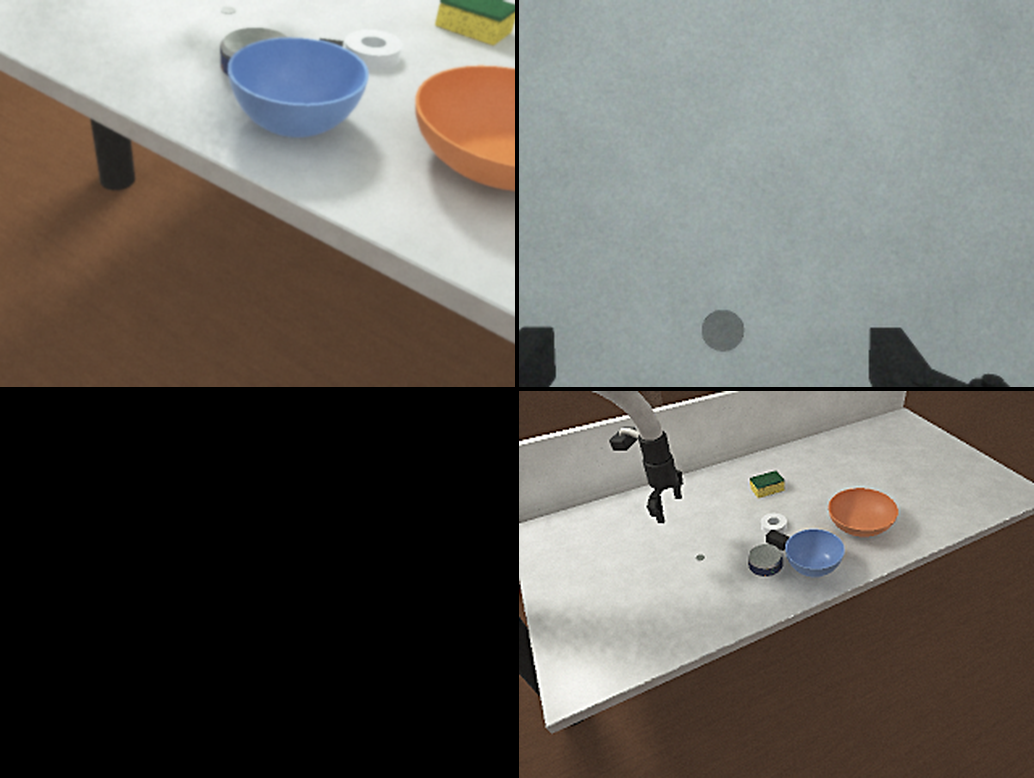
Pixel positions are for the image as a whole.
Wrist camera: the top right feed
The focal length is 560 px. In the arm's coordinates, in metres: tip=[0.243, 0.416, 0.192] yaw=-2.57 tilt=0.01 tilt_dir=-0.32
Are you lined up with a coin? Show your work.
Coin: at (723, 329)
Going straight down, the gripper lands at: (737, 225)
Gap right in the picture ≈ -0.007 m
Gap up in the picture ≈ -0.056 m
Picture right, in the arm's axes = (cos(yaw), sin(yaw)) = (cos(-2.57), sin(-2.57)) = (-0.841, -0.541)
Picture up, in the arm's axes = (-sin(yaw), cos(yaw)) = (0.541, -0.841)
Move = gap right · picture right + gap up · picture up = -0.007 · (-0.841, -0.541) + (-0.056) · (0.541, -0.841) = (-0.024, 0.051) m
Goal = tip + move = (0.243, 0.416) + (-0.024, 0.051) = (0.219, 0.467) m
Length of the move = √((-0.024)² + 0.051²) = 0.056 m
Lined up (within 0.02 m)? 0.056 ≥ 0.02, so no
